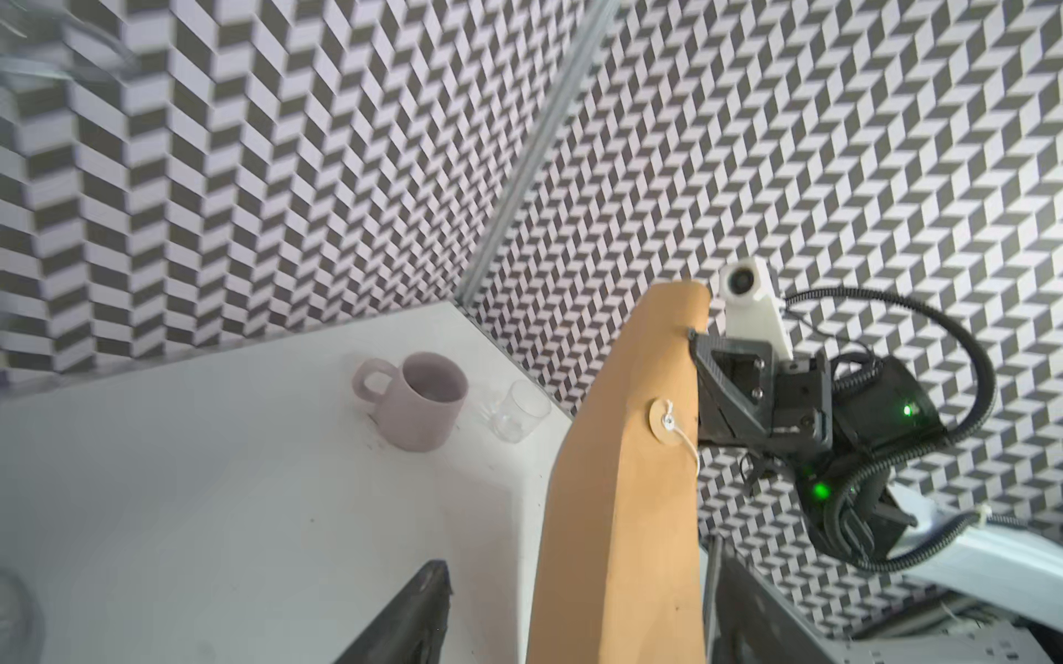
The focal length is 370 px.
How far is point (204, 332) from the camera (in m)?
0.43
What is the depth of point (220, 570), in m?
0.32
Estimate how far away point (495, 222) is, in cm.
73.0
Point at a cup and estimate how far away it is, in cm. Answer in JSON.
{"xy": [418, 404], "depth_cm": 45.4}
